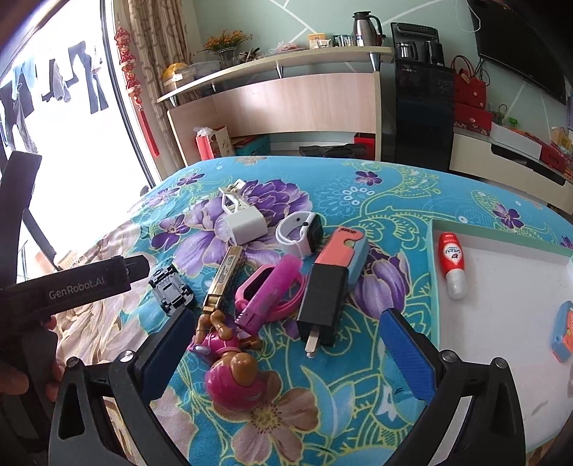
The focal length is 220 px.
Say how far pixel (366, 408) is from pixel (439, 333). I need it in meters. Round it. about 0.07 meters
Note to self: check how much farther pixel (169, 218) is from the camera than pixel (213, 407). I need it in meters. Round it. about 0.19 meters
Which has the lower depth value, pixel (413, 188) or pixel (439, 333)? pixel (439, 333)
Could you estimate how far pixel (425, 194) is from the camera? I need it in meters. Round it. about 0.26 meters
